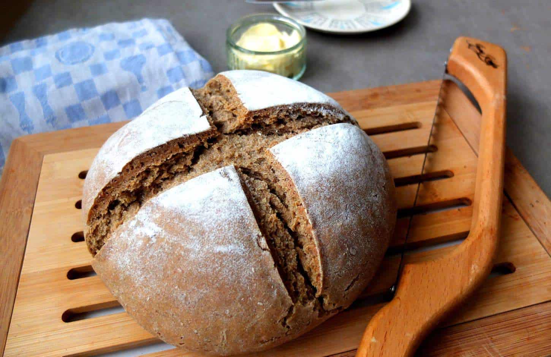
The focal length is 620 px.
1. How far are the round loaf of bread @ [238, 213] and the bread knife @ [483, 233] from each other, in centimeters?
That's roughly 19.5 cm.
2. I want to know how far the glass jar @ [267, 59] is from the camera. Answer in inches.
25.8 in or so.
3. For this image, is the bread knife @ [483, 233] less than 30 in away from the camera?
yes
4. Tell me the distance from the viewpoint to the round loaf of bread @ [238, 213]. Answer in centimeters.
That's 41.6 cm.
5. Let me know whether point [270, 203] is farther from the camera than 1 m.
no
